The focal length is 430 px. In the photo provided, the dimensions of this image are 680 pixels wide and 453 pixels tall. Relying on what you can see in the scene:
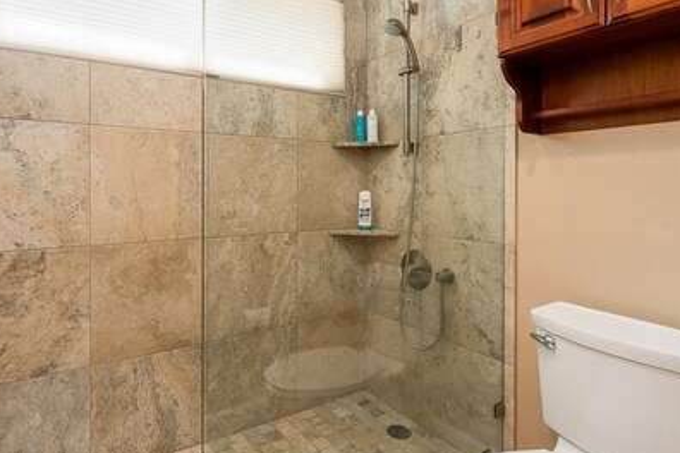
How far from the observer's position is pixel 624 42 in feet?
4.26

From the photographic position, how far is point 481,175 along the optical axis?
1721 mm

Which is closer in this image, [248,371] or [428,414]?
[248,371]

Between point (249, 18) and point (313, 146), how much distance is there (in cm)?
50

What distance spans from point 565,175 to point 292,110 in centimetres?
97

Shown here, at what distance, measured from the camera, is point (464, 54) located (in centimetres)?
169

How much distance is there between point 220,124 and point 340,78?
0.54 m

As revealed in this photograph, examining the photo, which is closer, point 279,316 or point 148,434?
point 279,316

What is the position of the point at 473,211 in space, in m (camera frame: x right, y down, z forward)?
(0.51, -0.07, 1.73)

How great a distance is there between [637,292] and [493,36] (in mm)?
989

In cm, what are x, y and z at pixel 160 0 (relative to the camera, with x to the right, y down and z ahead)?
(-77, -97, 171)

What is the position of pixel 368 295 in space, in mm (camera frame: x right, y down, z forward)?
(96, 255, 1656)

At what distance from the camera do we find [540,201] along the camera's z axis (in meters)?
1.61

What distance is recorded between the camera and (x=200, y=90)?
180 centimetres

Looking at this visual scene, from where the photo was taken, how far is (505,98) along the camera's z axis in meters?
1.64

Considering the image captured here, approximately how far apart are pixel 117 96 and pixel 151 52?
247mm

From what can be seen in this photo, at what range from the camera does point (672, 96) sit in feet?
4.04

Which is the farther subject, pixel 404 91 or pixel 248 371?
pixel 404 91

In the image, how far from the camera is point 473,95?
5.58 feet

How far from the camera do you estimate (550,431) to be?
5.35ft

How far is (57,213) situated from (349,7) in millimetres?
1368
